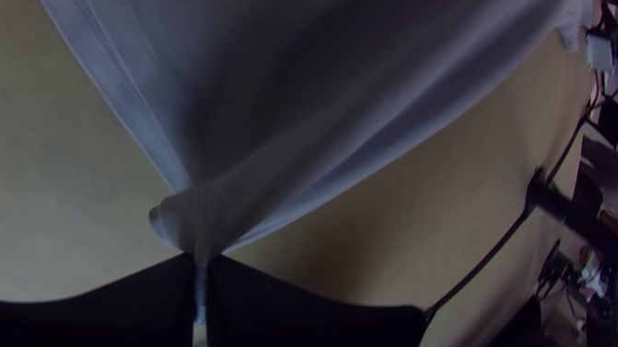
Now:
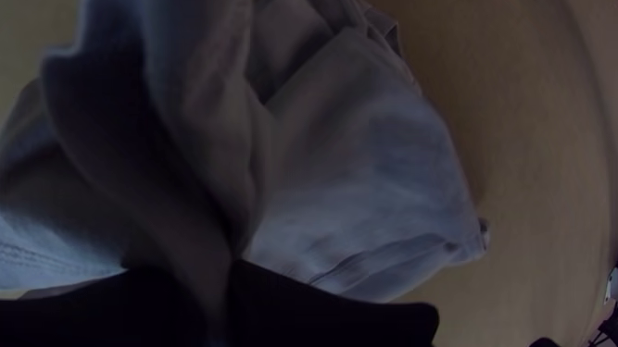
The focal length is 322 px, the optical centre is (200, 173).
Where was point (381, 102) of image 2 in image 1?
out of view
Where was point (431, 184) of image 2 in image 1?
out of view
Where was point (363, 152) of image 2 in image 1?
out of view
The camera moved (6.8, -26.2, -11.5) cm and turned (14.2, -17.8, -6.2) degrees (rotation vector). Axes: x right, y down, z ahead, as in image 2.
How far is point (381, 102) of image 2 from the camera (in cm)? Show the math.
Match in image 1: out of view, so can't triangulate
Estimated depth ≈ 16.4 cm
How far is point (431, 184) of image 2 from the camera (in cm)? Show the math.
Match in image 1: out of view, so can't triangulate
Estimated depth ≈ 17.0 cm
